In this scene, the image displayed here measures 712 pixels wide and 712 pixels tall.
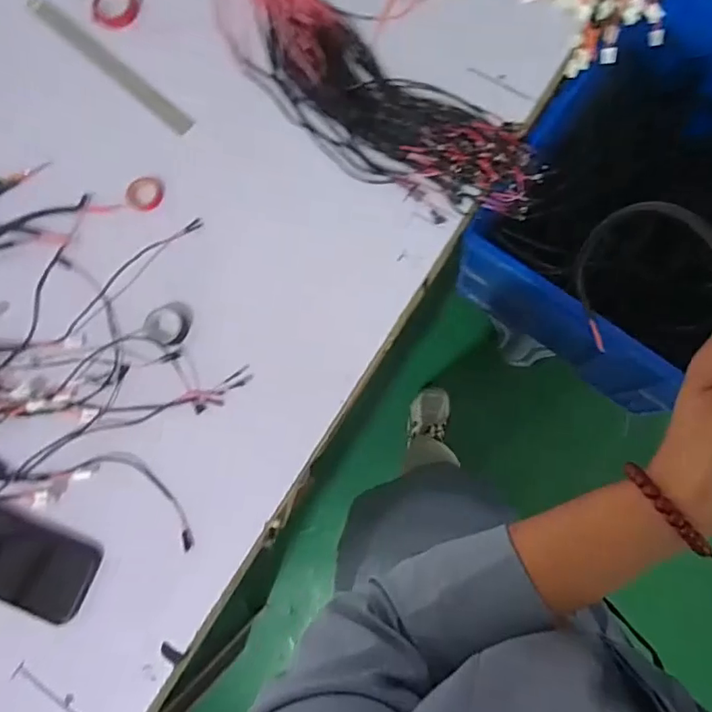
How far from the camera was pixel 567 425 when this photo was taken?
1.137m

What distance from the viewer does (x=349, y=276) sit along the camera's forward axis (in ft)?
2.497

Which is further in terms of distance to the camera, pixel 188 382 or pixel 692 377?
pixel 188 382

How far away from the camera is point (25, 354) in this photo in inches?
26.50

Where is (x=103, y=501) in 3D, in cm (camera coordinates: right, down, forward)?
(-27.6, 16.0, 63.1)

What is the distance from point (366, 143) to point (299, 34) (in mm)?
187

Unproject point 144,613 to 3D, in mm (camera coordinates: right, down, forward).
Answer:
(-221, 272, 609)

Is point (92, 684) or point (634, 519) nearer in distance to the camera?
point (634, 519)

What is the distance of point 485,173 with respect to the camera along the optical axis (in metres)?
0.618

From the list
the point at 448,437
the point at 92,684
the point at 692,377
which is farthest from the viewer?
the point at 448,437

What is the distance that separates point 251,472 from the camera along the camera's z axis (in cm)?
72.4

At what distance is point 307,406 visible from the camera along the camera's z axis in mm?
763

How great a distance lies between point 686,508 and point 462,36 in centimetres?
67.8

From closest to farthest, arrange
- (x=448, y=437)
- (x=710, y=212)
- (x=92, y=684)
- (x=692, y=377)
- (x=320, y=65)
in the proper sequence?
1. (x=692, y=377)
2. (x=92, y=684)
3. (x=320, y=65)
4. (x=710, y=212)
5. (x=448, y=437)

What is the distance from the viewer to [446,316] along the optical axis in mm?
1282

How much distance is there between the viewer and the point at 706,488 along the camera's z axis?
247 mm

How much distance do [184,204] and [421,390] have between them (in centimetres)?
79.4

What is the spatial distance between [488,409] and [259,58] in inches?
33.63

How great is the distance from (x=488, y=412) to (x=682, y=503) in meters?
0.973

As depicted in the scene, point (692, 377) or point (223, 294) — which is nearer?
point (692, 377)

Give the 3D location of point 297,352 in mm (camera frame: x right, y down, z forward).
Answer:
(-78, -7, 749)

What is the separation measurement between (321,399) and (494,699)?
565 millimetres

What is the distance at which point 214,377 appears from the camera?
0.693m
